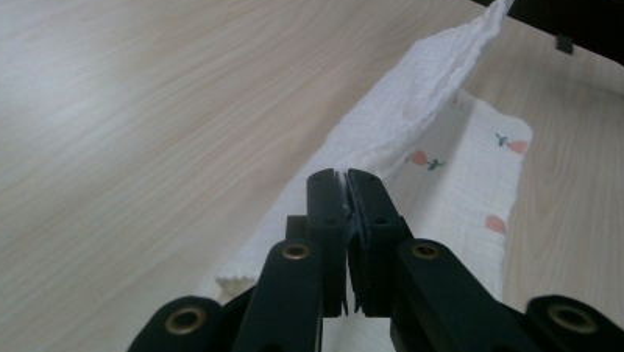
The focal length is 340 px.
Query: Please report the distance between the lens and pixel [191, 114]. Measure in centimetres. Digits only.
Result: 25.6
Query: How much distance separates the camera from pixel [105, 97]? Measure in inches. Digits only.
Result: 9.9
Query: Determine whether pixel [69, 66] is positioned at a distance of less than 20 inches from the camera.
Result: yes
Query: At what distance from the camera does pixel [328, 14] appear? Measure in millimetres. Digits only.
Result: 386
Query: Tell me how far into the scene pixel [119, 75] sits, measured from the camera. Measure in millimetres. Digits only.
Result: 268
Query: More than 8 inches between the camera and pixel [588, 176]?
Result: yes
